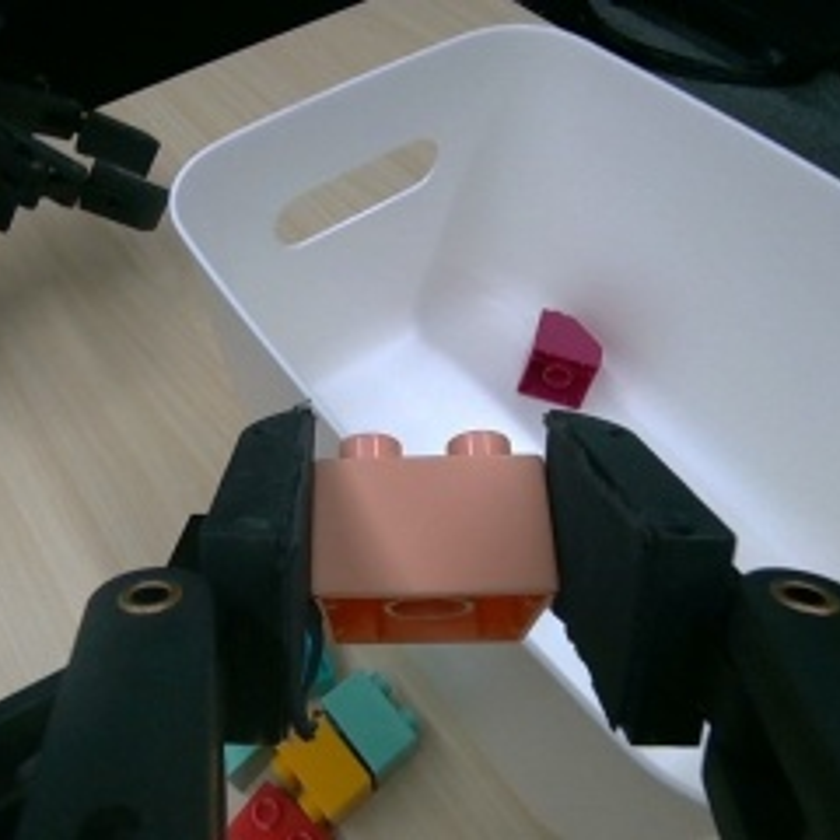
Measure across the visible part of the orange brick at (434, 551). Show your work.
True size: about 2.6 cm
Edges: (434, 456), (434, 642)
Size in the image = 642 - 456 = 186 px
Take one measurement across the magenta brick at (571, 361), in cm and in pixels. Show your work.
True size: about 3.0 cm
Edges: (533, 350), (596, 369)
Size in the image = sqrt((596 - 533)^2 + (369 - 350)^2) = 66 px
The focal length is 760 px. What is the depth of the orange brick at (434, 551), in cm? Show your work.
Distance from the camera = focal length * true size / size in the image = 760 * 2.6 / 186 = 10.6 cm
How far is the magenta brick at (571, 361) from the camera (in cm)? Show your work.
Distance from the camera = focal length * true size / size in the image = 760 * 3.0 / 66 = 34.5 cm
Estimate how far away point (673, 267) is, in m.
0.312
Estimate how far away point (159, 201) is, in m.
0.369
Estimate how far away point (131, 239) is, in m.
0.458
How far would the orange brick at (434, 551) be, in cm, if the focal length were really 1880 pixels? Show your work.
Distance from the camera = focal length * true size / size in the image = 1880 * 2.6 / 186 = 26.3 cm
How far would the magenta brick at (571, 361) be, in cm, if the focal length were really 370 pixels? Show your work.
Distance from the camera = focal length * true size / size in the image = 370 * 3.0 / 66 = 16.8 cm
